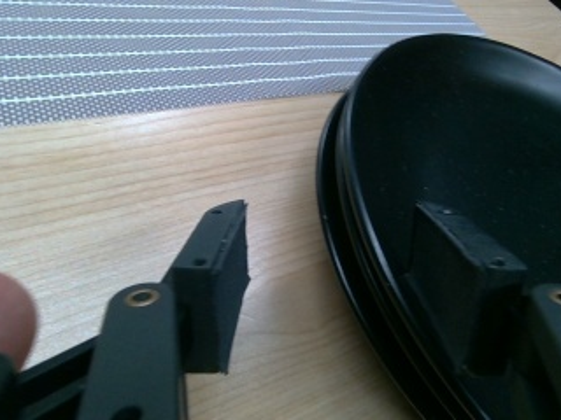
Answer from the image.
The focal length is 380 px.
Compute the depth of the spot at [309, 261] in camera coordinates. I need it in millimeters. Digits only.
148
Can you tell how far the spot at [193, 128] is from the camera? I need it in millimeters. Digits only.
168
How much distance separates the camera from the spot at [193, 46]? I need it in millimeters. Digits only.
198
